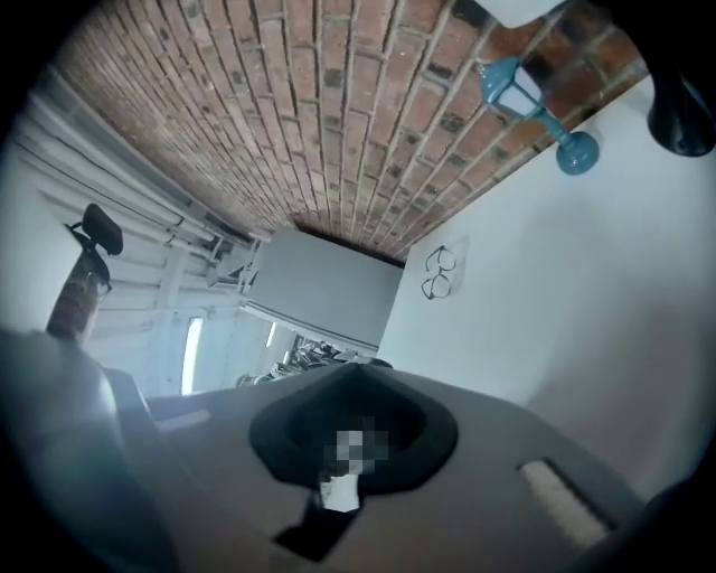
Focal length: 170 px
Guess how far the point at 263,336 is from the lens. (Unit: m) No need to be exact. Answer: 3.66 m
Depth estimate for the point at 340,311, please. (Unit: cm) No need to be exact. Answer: 91 cm
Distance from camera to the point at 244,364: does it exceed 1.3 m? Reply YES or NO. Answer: YES
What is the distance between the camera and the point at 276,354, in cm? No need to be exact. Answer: 397 cm
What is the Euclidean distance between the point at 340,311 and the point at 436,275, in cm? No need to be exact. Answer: 59 cm
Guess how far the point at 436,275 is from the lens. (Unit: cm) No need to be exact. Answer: 47 cm
